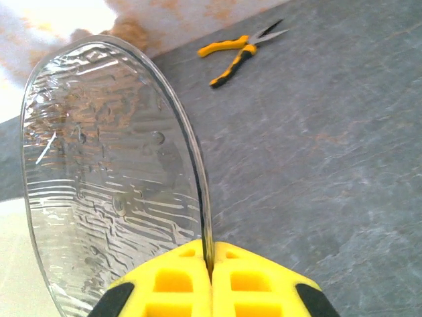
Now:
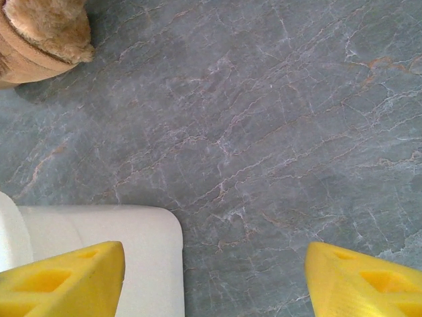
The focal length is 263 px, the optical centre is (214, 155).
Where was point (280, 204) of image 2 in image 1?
[261, 226]
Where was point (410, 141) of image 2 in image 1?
[339, 184]
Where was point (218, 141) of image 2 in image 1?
[220, 183]
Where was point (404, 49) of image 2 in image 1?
[333, 130]
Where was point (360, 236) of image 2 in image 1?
[312, 247]
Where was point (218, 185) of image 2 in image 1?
[219, 214]
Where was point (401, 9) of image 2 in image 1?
[331, 107]
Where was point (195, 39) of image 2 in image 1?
[206, 115]
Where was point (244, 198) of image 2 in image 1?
[237, 222]
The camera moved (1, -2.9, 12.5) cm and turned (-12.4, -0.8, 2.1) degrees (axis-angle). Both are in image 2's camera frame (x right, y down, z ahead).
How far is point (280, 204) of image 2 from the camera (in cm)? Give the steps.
Match in image 1: (261, 226)
Lens distortion: small
Without the rotation = (261, 226) rotated by (12.4, 0.8, -2.1) degrees = (265, 166)
Disparity in y = 166 − 204 = -38 px
Pixels from centre = 166 − 155 = 11 px
Depth = (focal length × move down − pixels from centre × move ahead) / disparity = (263 × (-2.9) − 11 × 12.5) / (-38) = (-762.7 − 137.5) / (-38) = -900.2 / (-38) = 23.7 cm
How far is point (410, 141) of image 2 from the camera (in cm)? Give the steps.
Match in image 1: (339, 184)
Lens distortion: small
Without the rotation = (339, 184) rotated by (12.4, 0.8, -2.1) degrees = (344, 122)
Disparity in x = 344 − 410 = -66 px
Pixels from centre = 344 − 214 = 130 px
Depth = (focal length × move right − pixels from centre × move ahead) / disparity = (263 × 1 − 130 × 12.5) / (-66) = (263 − 1625) / (-66) = -1362 / (-66) = 20.6 cm
